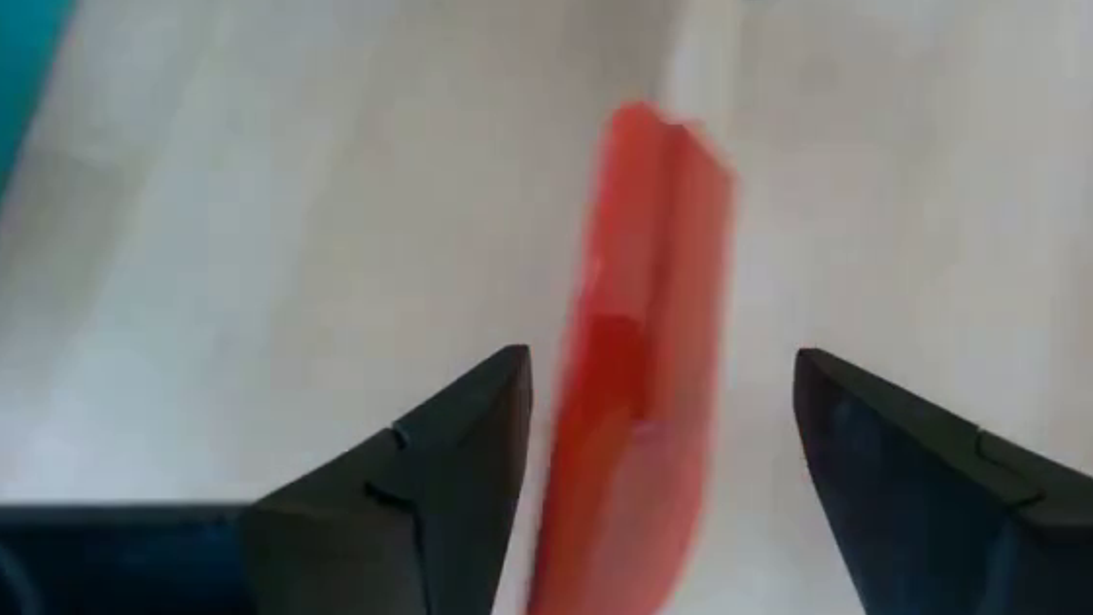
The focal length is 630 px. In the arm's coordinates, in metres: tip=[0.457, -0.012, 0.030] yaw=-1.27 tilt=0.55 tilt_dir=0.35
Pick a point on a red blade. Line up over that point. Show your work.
Red blade: pixel (588, 538)
Spot straight below the gripper: (657, 383)
Offset right in the image ≈ -0.013 m
Offset up in the image ≈ -0.023 m
Image right, in the arm's axes = (cos(yaw), sin(yaw)) = (cos(-1.27), sin(-1.27)) = (0.296, -0.955)
Image up, in the arm's axes = (-sin(yaw), cos(yaw)) = (0.955, 0.296)
Move = offset right × image right + offset up × image up = -0.013 × (0.296, -0.955) + (-0.023) × (0.955, 0.296) = (-0.026, 0.006) m
Goal = tip + move = (0.457, -0.012) + (-0.026, 0.006) = (0.431, -0.006) m
Length of the move = √((-0.026)² + 0.006²) = 0.027 m
Already lined up (within 0.02 m)? 0.027 ≥ 0.02, so no
